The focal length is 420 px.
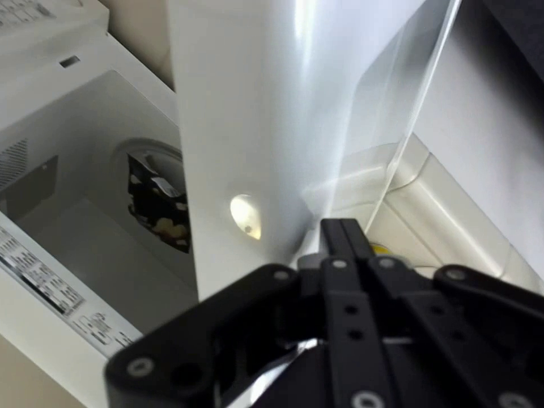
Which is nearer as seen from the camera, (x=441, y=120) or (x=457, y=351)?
(x=457, y=351)

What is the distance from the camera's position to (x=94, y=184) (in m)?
0.716

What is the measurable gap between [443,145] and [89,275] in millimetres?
592

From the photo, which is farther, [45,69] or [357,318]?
[45,69]

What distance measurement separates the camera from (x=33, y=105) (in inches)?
18.11

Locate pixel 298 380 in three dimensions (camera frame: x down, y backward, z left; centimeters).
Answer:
(3.6, -8.5, -0.5)

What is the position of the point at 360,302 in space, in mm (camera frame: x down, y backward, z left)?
(24, -102, -21)

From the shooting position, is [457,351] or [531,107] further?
[531,107]

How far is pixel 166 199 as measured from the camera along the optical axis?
22.68 inches

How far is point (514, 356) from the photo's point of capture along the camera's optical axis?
10.8 centimetres

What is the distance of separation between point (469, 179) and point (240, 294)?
50.8 cm

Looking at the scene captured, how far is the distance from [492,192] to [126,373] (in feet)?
1.898

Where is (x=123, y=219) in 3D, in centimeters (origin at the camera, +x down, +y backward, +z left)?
(2.7, -74.4, 26.7)

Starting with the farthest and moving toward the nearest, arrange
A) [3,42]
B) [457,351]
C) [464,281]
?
[3,42]
[464,281]
[457,351]

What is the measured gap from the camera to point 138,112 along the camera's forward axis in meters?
0.547

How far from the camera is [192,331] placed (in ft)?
0.315

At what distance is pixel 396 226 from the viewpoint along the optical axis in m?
0.456

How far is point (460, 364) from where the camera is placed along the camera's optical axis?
0.080 meters

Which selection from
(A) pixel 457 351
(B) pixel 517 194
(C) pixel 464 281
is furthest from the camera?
(B) pixel 517 194

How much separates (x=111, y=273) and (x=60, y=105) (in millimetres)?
334

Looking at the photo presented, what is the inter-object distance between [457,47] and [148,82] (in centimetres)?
46.8

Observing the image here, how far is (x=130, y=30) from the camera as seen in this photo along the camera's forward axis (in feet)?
1.756
